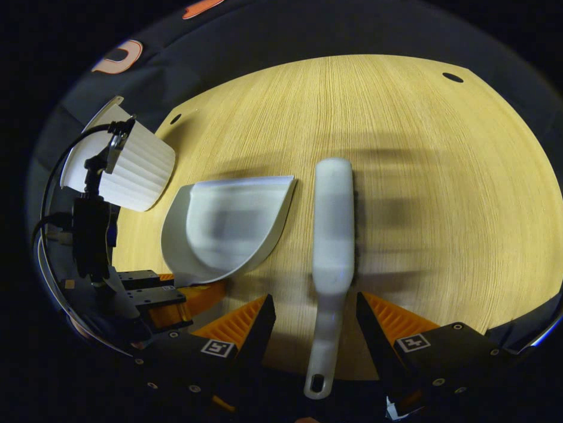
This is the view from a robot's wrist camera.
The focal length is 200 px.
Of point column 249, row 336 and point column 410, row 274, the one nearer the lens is point column 249, row 336.
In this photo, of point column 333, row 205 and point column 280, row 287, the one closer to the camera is point column 333, row 205.
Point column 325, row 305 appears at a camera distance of 12.8 centimetres.
